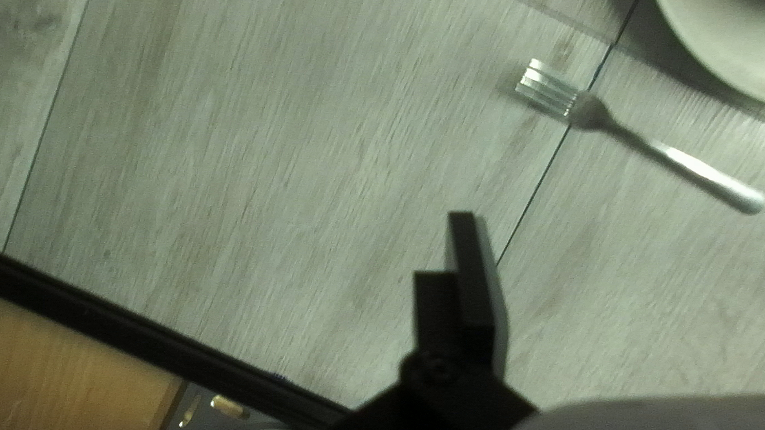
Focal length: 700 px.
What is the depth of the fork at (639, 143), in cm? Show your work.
True size ≈ 18.1 cm
Endpoints: (522, 75), (756, 212)
Apparent size = √((756 - 522)² + (212 - 75)²) = 271 px
Depth = focal length · true size / apparent size = 700 · 18.1 / 271 = 46.8 cm
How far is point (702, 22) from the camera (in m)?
0.424
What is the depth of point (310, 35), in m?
0.445
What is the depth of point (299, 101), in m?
0.455
